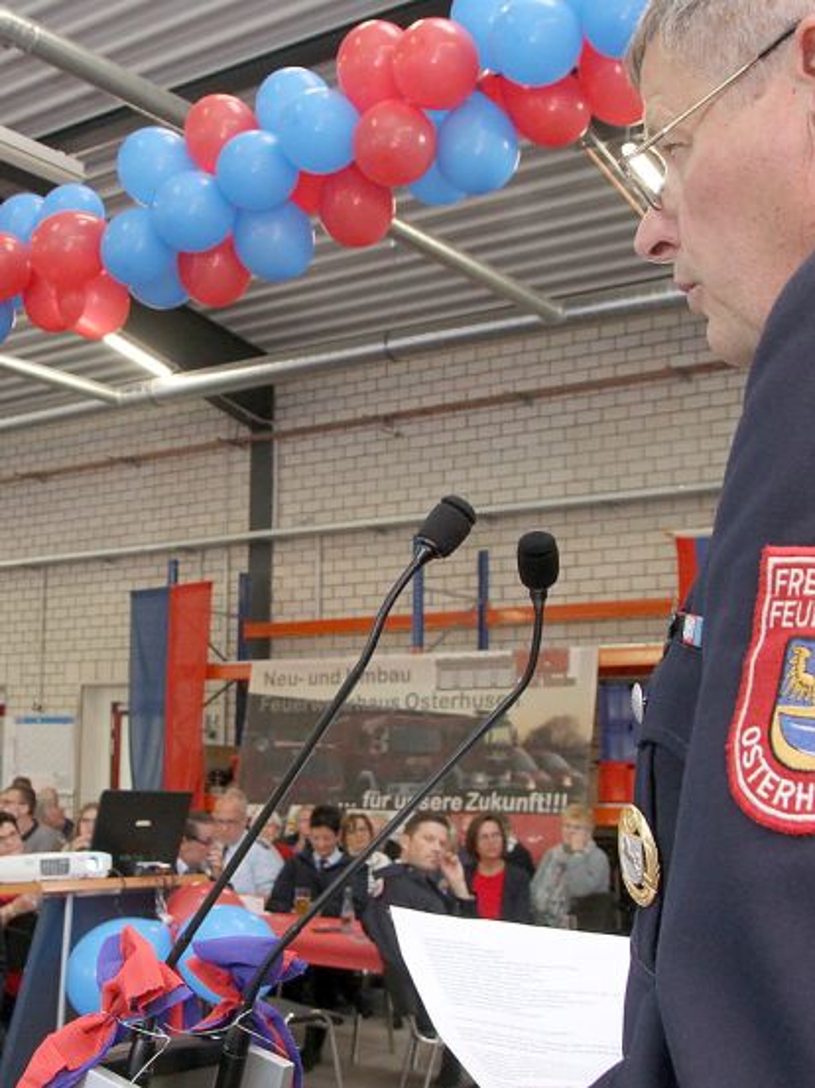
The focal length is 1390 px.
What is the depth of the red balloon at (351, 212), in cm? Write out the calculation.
Endpoints: (352, 167), (352, 248)
Physical size ≈ 25.5 cm
Size in pixels = 248 - 167 = 81 px
Depth = focal length * physical size / size in pixels = 1390 * 25.5 / 81 = 437.6 cm
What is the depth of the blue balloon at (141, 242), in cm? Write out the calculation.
Endpoints: (118, 213), (156, 278)
Physical size ≈ 24.2 cm
Size in pixels = sqrt((156 - 118)^2 + (278 - 213)^2) = 75 px
Depth = focal length * physical size / size in pixels = 1390 * 24.2 / 75 = 448.5 cm
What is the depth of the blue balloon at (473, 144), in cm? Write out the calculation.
Endpoints: (476, 92), (476, 195)
Physical size ≈ 30.8 cm
Size in pixels = 195 - 92 = 103 px
Depth = focal length * physical size / size in pixels = 1390 * 30.8 / 103 = 415.7 cm
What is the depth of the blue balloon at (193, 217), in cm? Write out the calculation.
Endpoints: (151, 213), (236, 213)
Physical size ≈ 26.5 cm
Size in pixels = 236 - 151 = 85 px
Depth = focal length * physical size / size in pixels = 1390 * 26.5 / 85 = 433.4 cm
